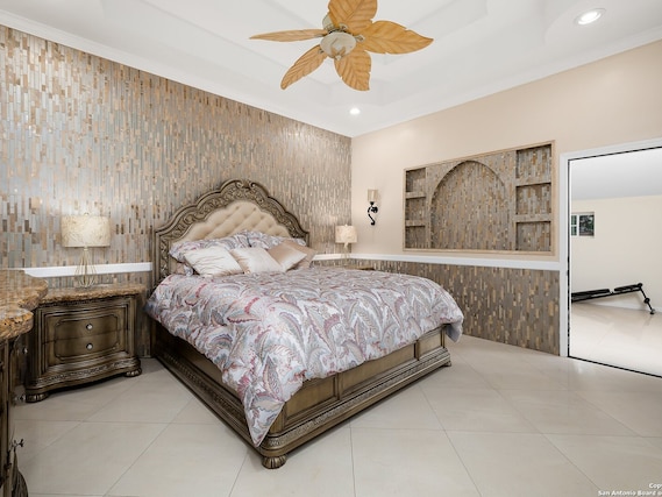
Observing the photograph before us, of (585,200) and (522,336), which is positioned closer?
(522,336)

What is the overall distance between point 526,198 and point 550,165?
0.40m

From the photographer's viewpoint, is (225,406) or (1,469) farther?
(225,406)

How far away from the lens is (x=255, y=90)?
3.96m

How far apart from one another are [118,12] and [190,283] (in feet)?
7.68

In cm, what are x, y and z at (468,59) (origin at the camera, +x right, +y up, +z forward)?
(148, 204, 364)

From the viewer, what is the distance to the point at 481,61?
3.54 m

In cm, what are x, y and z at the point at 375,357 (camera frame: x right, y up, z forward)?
(29, -73, 223)

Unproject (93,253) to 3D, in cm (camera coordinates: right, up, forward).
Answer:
(-218, -4, 303)

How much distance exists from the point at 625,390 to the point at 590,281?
4.46 m

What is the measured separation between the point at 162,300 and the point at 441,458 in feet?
8.09

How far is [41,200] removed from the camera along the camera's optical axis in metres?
2.76

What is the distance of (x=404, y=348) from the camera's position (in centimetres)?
269

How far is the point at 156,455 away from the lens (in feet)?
5.91

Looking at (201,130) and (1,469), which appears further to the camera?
(201,130)

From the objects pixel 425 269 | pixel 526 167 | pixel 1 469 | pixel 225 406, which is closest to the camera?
pixel 1 469

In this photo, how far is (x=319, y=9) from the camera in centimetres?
308

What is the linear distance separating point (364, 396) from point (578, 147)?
313 cm

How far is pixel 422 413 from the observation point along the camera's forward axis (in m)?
2.29

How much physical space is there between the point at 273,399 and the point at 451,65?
3867mm

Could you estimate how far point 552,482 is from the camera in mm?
1639

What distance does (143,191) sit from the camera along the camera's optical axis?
3325 millimetres

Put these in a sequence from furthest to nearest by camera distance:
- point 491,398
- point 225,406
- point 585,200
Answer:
point 585,200 → point 491,398 → point 225,406
